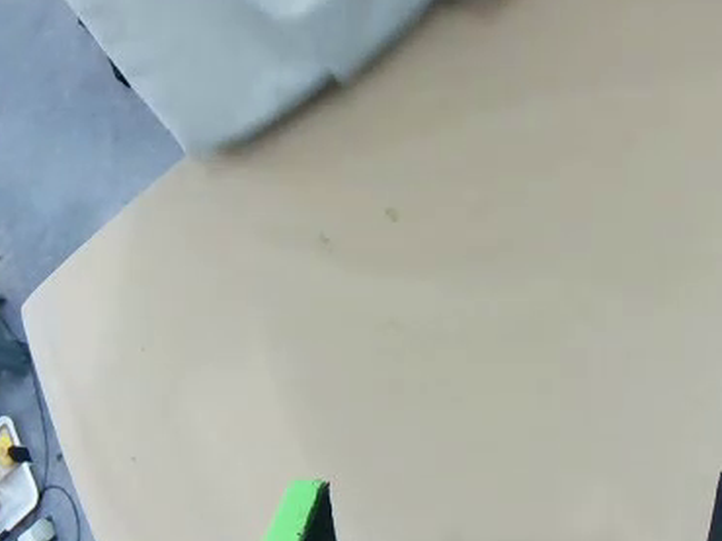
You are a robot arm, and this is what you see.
### How far is the bare tan wooden table at (600, 235) away from point (22, 401)?
[A] 16.2 inches
[B] 7.6 inches
[C] 73.0 inches
[D] 34.4 inches
[C]

### Does the bare tan wooden table at (600, 235) fall at a range of less than 33 inches from the camera?
[A] Yes
[B] No
[A]

### What's the camera's distance to point (598, 51)?
[A] 19.9 inches
[B] 9.3 inches
[A]

### If you stretched a string from point (598, 51) straight to point (303, 393), how long would it be?
[A] 13.6 inches
[B] 27.3 inches
[C] 6.8 inches
[D] 55.0 inches
[A]

